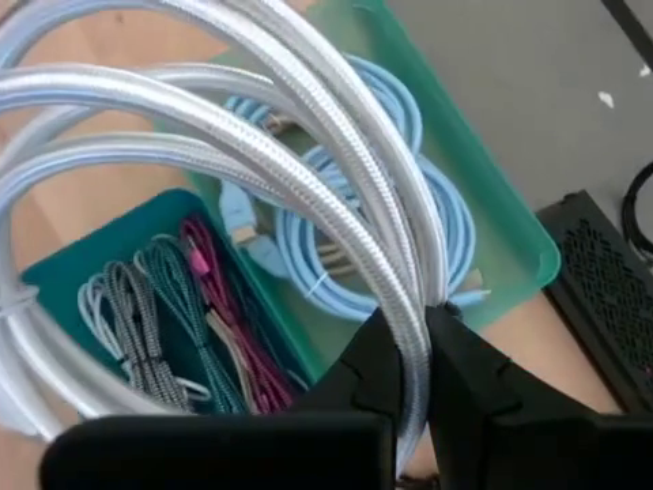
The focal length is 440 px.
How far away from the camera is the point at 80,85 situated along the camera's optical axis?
0.081 m

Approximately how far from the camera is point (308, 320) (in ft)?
1.095

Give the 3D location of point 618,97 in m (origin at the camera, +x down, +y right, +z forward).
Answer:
(-0.470, 0.928, 1.330)

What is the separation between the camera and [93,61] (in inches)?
14.75

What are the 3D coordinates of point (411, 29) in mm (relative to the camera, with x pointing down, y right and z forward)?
(-665, 264, 1348)

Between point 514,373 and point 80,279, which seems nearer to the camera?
point 514,373

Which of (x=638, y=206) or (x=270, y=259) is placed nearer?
(x=270, y=259)

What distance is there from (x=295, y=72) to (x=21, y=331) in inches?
3.76

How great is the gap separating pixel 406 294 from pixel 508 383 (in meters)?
0.023

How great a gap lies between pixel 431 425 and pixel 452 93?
4.515 ft

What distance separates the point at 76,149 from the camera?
9.6cm

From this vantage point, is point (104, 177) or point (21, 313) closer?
point (21, 313)

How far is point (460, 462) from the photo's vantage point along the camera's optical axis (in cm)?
6.9

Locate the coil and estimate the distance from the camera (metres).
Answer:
(400, 293), 0.079 metres

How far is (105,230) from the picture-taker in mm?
293

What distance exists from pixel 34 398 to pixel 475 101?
1.392 meters

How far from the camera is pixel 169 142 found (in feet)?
0.303

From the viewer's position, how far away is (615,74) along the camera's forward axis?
52.90 inches
